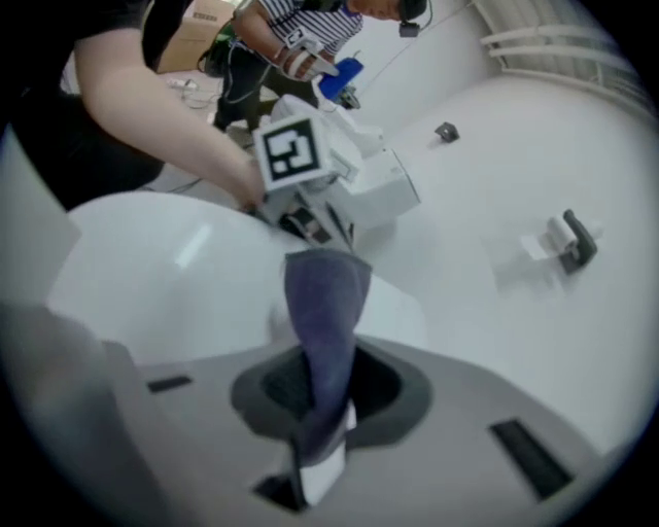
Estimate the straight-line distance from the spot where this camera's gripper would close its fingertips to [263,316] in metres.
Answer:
0.060

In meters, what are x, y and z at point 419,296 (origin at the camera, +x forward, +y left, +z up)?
(0.577, -0.358, -0.153)

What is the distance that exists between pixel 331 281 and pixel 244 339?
91 millimetres

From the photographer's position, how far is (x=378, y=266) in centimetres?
82.8

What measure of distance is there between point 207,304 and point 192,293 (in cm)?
1.5

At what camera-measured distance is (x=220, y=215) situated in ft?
0.432

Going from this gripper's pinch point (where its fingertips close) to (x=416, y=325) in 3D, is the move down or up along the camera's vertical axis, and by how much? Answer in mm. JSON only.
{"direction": "down", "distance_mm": 114}

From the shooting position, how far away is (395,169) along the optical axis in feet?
1.947

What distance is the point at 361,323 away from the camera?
0.217 meters

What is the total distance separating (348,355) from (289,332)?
0.277 ft

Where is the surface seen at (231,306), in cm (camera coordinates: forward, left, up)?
(11.4, 8.4, -3.9)

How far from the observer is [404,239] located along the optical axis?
78.8 centimetres

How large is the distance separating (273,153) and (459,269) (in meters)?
0.679

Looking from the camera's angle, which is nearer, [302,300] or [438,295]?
[302,300]

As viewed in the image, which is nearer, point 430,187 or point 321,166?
point 321,166

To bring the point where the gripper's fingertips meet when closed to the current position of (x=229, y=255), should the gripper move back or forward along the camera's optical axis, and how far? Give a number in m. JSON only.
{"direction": "forward", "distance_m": 0.020}

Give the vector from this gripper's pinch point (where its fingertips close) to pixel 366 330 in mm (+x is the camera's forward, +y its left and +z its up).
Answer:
(111, -58, -54)

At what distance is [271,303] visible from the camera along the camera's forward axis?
14.0 cm

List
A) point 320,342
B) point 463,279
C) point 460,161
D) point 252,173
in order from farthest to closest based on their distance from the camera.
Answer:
1. point 460,161
2. point 463,279
3. point 252,173
4. point 320,342

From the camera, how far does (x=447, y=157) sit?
800 mm

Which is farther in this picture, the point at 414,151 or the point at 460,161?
the point at 414,151

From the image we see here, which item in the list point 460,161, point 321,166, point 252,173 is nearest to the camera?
point 321,166

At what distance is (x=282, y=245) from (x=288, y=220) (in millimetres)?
36

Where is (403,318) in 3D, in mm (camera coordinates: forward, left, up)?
(312, -156, -130)

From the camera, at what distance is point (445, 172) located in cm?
76.6

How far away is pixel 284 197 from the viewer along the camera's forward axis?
0.477 ft

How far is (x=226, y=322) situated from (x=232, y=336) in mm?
12
